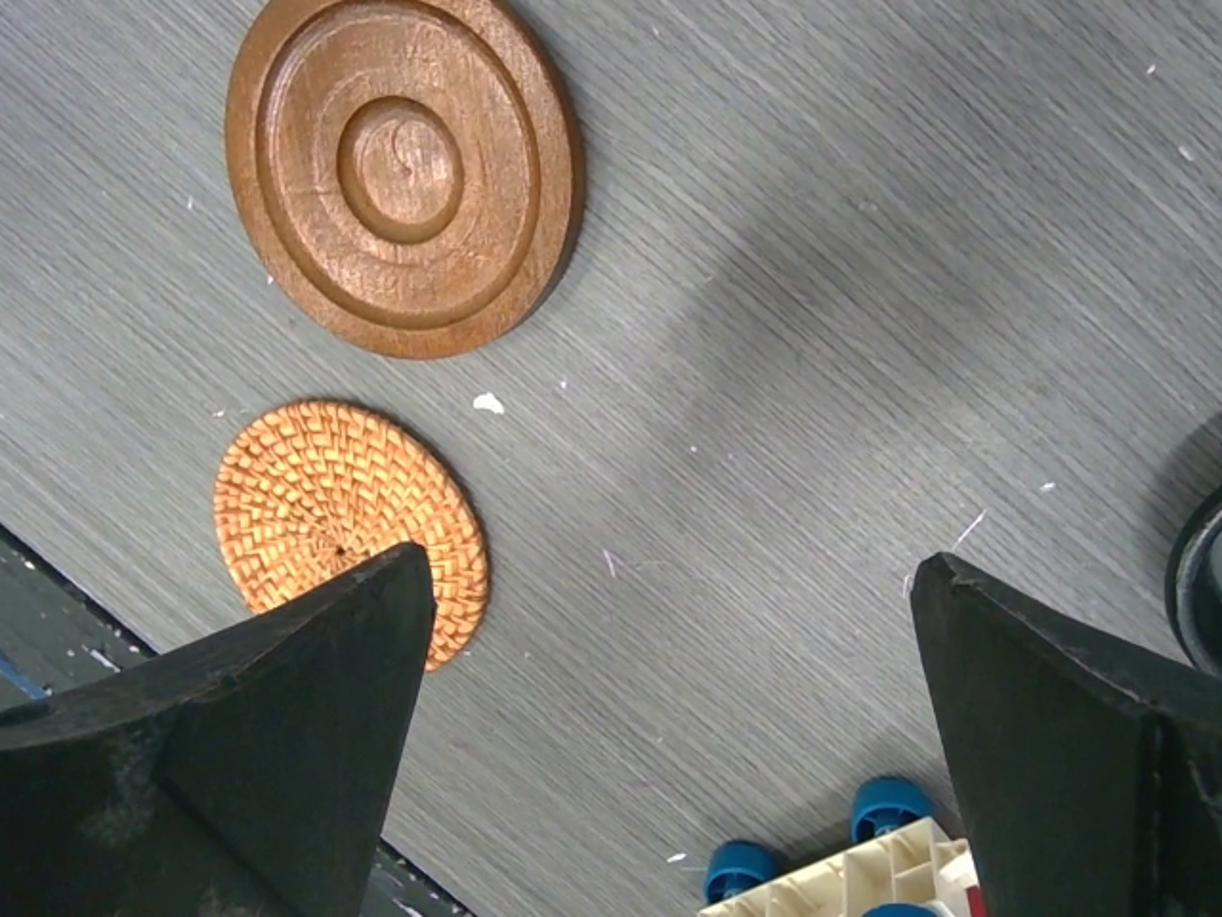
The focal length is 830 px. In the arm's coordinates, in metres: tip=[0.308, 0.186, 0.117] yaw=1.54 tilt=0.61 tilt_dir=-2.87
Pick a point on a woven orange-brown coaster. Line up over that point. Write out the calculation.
Woven orange-brown coaster: pixel (335, 488)
Where the gripper would land: (747, 427)
Error right in the picture: about -0.143 m
Error up in the picture: about -0.028 m
Picture right, in the arm's axes = (cos(yaw), sin(yaw)) = (cos(1.54), sin(1.54)) = (0.031, 1.000)
Picture up, in the arm's axes = (-sin(yaw), cos(yaw)) = (-1.000, 0.031)
Move = error right * picture right + error up * picture up = -0.143 * (0.031, 1.000) + (-0.028) * (-1.000, 0.031) = (0.024, -0.144) m
Target = tip + move = (0.308, 0.186) + (0.024, -0.144) = (0.332, 0.042) m
Length of the move = sqrt(0.024^2 + (-0.144)^2) = 0.146 m
Lined up before the move (within 0.02 m)? 0.146 >= 0.02, so no
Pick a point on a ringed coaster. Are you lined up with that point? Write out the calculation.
Ringed coaster: pixel (401, 128)
Where the gripper would land: (747, 427)
Error right in the picture: about -0.102 m
Error up in the picture: about 0.086 m
Picture right, in the arm's axes = (cos(yaw), sin(yaw)) = (cos(1.54), sin(1.54)) = (0.031, 1.000)
Picture up, in the arm's axes = (-sin(yaw), cos(yaw)) = (-1.000, 0.031)
Move = error right * picture right + error up * picture up = -0.102 * (0.031, 1.000) + 0.086 * (-1.000, 0.031) = (-0.089, -0.099) m
Target = tip + move = (0.308, 0.186) + (-0.089, -0.099) = (0.219, 0.087) m
Length of the move = sqrt((-0.089)^2 + (-0.099)^2) = 0.133 m
Lined up (within 0.02 m)? 0.133 >= 0.02, so no
